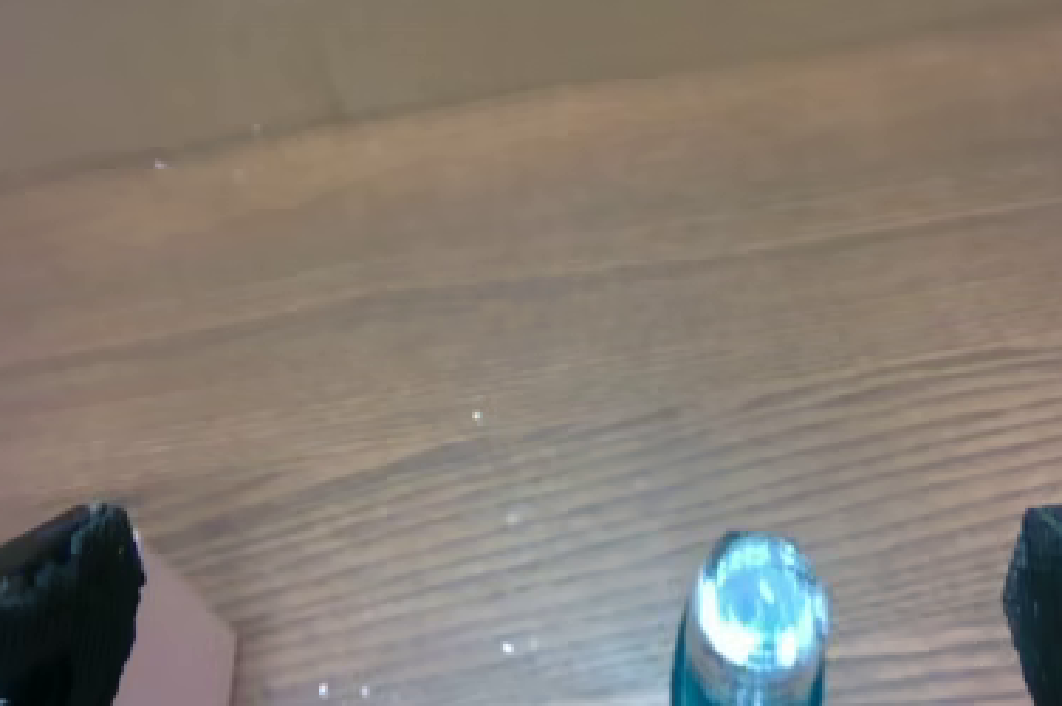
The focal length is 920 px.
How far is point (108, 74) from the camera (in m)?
0.56
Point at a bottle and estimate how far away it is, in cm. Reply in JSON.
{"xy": [758, 608], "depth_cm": 20.5}
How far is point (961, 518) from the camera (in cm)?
38.9
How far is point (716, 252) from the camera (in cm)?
50.1
